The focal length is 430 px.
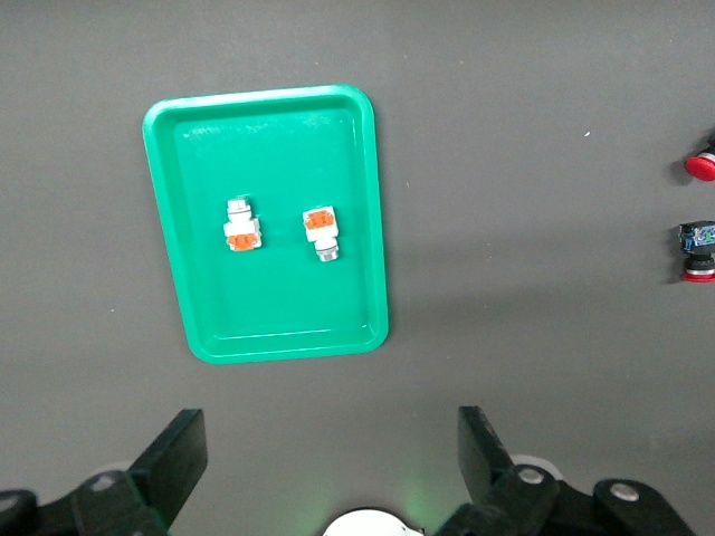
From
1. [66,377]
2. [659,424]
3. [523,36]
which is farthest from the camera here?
[659,424]

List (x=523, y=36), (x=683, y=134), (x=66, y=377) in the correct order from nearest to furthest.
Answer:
(x=523, y=36)
(x=683, y=134)
(x=66, y=377)

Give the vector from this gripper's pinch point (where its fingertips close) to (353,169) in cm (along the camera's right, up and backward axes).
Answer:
(0.1, 19.0, -36.8)

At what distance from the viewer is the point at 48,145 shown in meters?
0.517

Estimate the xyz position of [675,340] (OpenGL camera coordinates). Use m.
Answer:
(0.447, -0.096, -0.610)

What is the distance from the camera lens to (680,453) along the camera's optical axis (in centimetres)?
66.7

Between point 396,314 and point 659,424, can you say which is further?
point 659,424

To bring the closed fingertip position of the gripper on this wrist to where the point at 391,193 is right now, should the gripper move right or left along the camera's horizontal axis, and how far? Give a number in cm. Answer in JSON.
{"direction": "right", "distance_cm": 4.9}

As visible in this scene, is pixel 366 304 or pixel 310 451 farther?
pixel 310 451

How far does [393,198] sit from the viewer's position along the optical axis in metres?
0.544

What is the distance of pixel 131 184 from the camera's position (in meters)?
0.533

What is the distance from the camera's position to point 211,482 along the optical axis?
665 mm

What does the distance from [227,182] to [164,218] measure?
0.281 ft

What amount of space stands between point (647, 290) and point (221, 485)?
2.244ft

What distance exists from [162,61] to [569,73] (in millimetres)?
474

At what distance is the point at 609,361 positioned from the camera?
2.024 ft

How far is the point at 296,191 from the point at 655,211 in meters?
0.462

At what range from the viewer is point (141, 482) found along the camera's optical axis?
0.113m

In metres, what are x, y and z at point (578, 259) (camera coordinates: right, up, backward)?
(0.288, 0.017, -0.572)

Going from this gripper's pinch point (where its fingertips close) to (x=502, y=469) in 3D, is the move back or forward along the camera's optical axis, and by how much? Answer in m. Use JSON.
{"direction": "back", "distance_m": 0.051}

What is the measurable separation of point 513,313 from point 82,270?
578 mm

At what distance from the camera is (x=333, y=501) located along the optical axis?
68.0cm

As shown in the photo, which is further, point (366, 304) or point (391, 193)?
point (366, 304)

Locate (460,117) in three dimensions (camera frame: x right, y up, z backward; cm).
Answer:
(12.0, 18.6, -51.8)

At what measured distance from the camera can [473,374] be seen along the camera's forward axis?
2.029 feet

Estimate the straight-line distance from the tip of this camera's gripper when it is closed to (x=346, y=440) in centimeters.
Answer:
51.8

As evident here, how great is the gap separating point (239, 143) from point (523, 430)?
1.868ft
